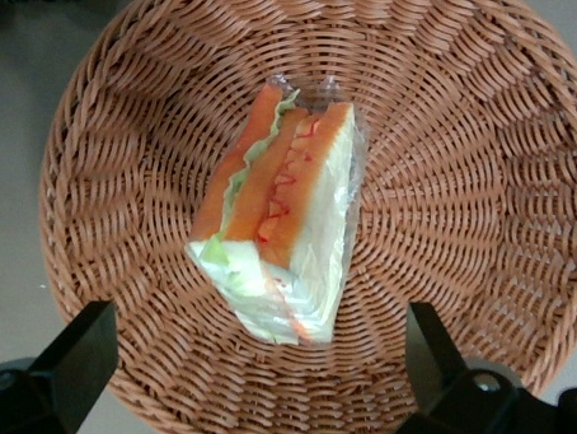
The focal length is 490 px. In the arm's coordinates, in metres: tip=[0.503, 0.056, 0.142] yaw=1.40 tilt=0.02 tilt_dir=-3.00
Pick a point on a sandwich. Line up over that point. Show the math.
Sandwich: pixel (280, 215)
Going straight down, the gripper lands at: (269, 289)
Offset right in the picture ≈ 0.005 m
Offset up in the picture ≈ 0.026 m
Picture right, in the arm's axes = (cos(yaw), sin(yaw)) = (cos(1.40), sin(1.40)) = (0.170, 0.985)
Picture up, in the arm's axes = (-sin(yaw), cos(yaw)) = (-0.985, 0.170)
Move = offset right · picture right + offset up · picture up = 0.005 · (0.170, 0.985) + 0.026 · (-0.985, 0.170) = (-0.025, 0.009) m
Target = tip + move = (0.503, 0.056) + (-0.025, 0.009) = (0.478, 0.065) m
Distance to move = √((-0.025)² + 0.009²) = 0.027 m
Lined up already (within 0.02 m)? 0.027 ≥ 0.02, so no
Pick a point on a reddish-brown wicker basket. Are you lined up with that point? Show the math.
Reddish-brown wicker basket: pixel (491, 134)
Going straight down, the gripper lands at: (269, 289)
Offset right in the picture ≈ 0.120 m
Offset up in the picture ≈ 0.043 m
Picture right, in the arm's axes = (cos(yaw), sin(yaw)) = (cos(1.40), sin(1.40)) = (0.170, 0.985)
Picture up, in the arm's axes = (-sin(yaw), cos(yaw)) = (-0.985, 0.170)
Move = offset right · picture right + offset up · picture up = 0.120 · (0.170, 0.985) + 0.043 · (-0.985, 0.170) = (-0.022, 0.126) m
Target = tip + move = (0.503, 0.056) + (-0.022, 0.126) = (0.481, 0.182) m
Distance to move = √((-0.022)² + 0.126²) = 0.128 m
Lined up (within 0.02 m)? 0.128 ≥ 0.02, so no
